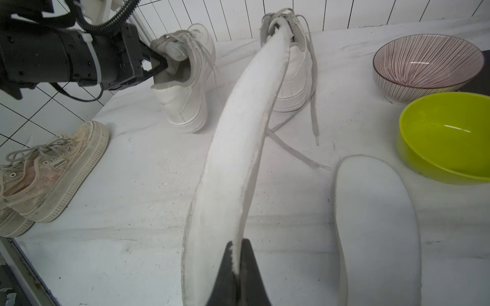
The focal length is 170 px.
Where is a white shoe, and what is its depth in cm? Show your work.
Location: (185, 87)
Endpoints: (153, 78), (206, 78)
Size in the image = 206 − 153 = 53 px
Physical size ≈ 9.5 cm
Depth = focal length × physical size ÷ size in the image = 170 × 9.5 ÷ 53 = 30.5 cm
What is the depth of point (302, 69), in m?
0.29
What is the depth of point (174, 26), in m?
0.64
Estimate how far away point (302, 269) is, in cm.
20.6
